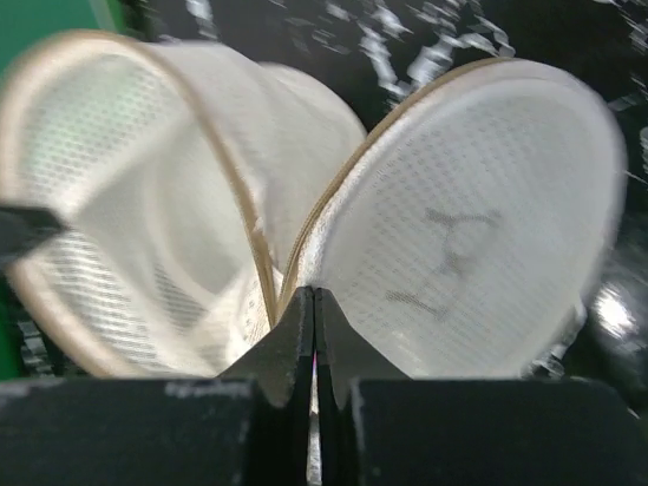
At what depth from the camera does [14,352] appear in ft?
1.59

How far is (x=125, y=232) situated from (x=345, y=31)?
0.587 feet

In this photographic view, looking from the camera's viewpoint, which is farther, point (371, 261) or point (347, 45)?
point (347, 45)

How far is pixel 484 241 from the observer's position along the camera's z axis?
0.18 meters

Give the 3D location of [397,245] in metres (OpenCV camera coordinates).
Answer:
(0.026, 0.001, 0.163)

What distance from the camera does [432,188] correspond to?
0.16 m

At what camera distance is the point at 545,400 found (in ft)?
0.11

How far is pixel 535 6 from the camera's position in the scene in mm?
234

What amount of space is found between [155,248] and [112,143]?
58 mm

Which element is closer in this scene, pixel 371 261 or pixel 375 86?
pixel 371 261

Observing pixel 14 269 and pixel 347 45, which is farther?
pixel 347 45

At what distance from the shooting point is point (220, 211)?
0.26 meters

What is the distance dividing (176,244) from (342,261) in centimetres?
13.2

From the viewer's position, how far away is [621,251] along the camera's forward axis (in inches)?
8.64

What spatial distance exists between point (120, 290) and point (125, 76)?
0.10 metres

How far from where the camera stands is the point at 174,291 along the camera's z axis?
24.6 centimetres

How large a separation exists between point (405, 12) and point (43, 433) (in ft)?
0.94

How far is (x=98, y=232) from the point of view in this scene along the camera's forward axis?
0.23 meters

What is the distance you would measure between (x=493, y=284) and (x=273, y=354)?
0.12m

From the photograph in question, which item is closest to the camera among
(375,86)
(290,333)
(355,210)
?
(290,333)

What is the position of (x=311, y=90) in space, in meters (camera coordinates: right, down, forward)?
(-0.008, -0.092, 0.279)

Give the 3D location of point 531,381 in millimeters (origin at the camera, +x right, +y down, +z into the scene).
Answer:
(15, 10, 34)

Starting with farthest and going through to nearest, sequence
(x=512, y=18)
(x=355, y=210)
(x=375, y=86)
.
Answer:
(x=375, y=86) → (x=512, y=18) → (x=355, y=210)
